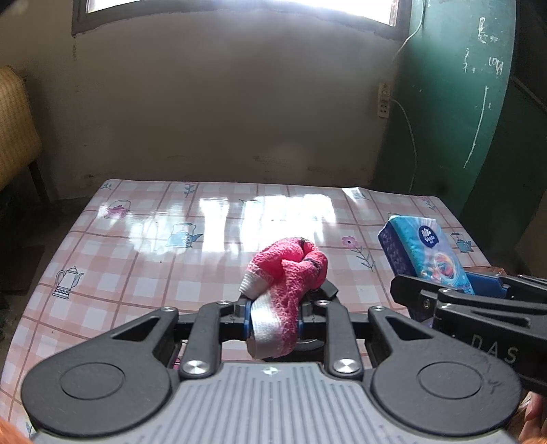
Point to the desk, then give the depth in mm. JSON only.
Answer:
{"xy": [136, 239], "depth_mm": 371}

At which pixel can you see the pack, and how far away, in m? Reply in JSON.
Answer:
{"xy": [424, 252], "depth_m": 0.133}

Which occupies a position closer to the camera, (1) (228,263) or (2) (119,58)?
(1) (228,263)

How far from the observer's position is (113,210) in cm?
41.5

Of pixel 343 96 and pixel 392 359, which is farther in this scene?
pixel 343 96

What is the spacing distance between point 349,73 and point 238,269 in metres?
0.916

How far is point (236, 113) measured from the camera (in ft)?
2.937

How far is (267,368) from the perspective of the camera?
2.43 inches

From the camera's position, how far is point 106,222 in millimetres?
389

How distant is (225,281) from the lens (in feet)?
1.101

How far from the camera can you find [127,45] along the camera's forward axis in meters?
0.617

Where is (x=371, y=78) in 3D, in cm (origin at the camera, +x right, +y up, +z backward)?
(40.2, 64.5, -86.0)

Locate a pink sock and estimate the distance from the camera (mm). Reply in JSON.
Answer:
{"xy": [291, 269], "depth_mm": 113}

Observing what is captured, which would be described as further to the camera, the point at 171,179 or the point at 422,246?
the point at 171,179

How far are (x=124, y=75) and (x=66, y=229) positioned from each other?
2.346 ft

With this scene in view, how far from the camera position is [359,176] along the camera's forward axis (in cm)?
118.7

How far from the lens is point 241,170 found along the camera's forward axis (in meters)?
1.063

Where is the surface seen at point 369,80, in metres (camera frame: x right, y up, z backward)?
(0.395, 0.637, -0.867)

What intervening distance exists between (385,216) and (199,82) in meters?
0.779
